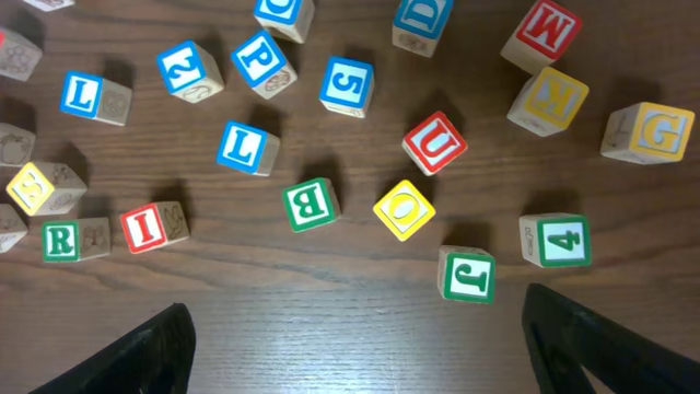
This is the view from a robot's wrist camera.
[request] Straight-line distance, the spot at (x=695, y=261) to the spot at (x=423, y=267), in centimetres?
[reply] 18 centimetres.
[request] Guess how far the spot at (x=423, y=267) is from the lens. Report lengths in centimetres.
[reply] 26 centimetres.
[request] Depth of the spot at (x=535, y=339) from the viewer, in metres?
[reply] 0.08 metres.
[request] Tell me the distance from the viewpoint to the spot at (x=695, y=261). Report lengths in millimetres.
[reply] 238 millimetres.
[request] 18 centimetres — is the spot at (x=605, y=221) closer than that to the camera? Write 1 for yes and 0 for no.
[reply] 0
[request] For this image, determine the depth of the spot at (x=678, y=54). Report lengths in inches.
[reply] 9 inches.
